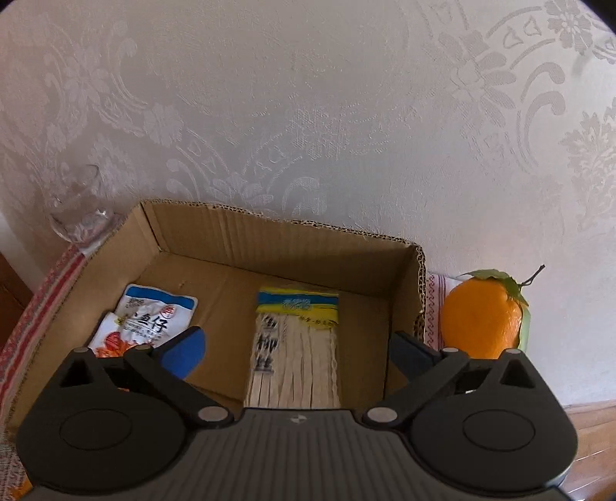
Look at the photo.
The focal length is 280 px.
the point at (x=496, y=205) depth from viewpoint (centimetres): 19.7
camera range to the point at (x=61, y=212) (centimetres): 25.0
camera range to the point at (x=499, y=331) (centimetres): 17.2
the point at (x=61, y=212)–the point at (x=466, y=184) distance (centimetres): 41.7
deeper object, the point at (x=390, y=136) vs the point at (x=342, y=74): point at (x=390, y=136)
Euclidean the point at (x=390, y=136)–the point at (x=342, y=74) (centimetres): 5.7
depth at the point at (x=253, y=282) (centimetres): 25.9
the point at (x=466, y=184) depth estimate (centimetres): 19.4
